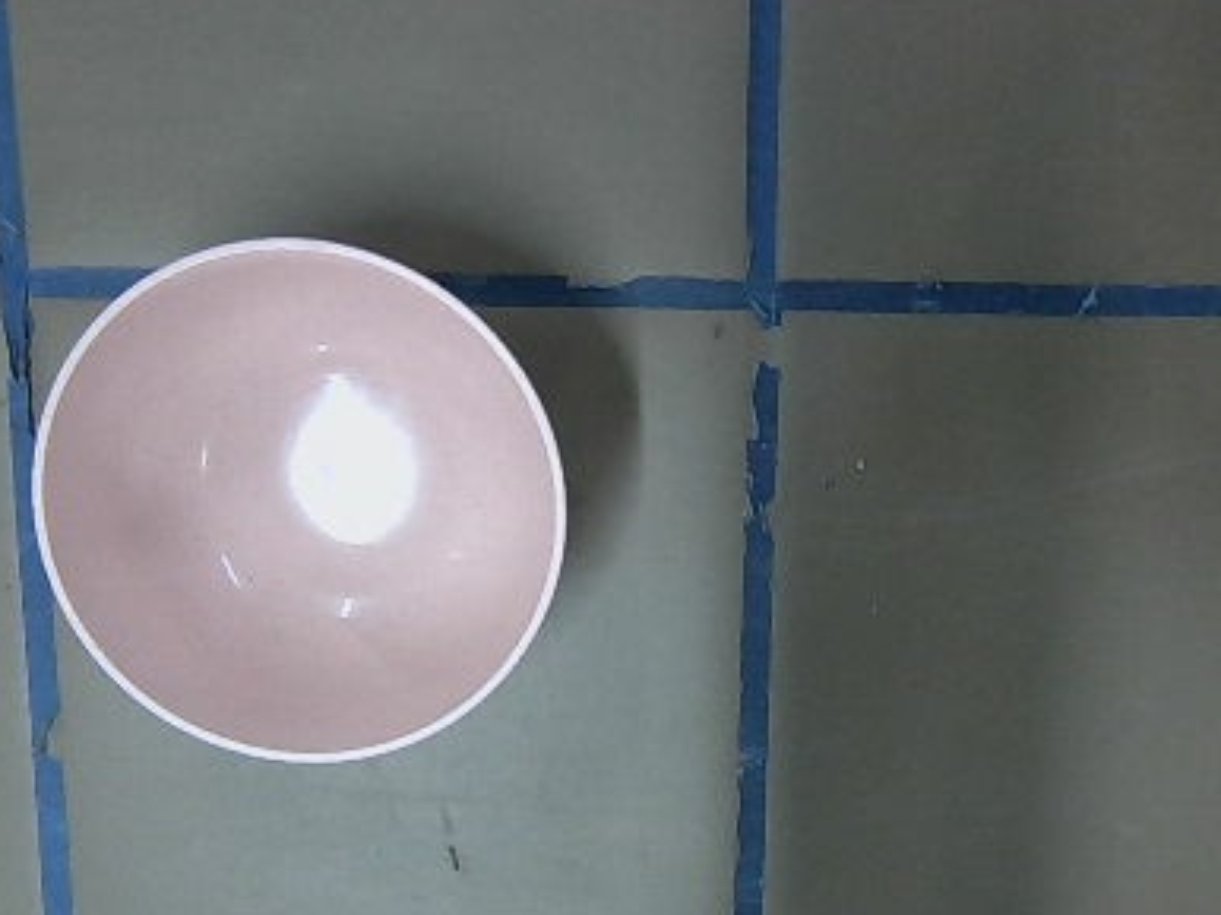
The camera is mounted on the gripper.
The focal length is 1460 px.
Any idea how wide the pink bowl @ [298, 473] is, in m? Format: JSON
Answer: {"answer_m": 0.149}
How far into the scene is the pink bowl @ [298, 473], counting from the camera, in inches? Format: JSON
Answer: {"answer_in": 18.7}
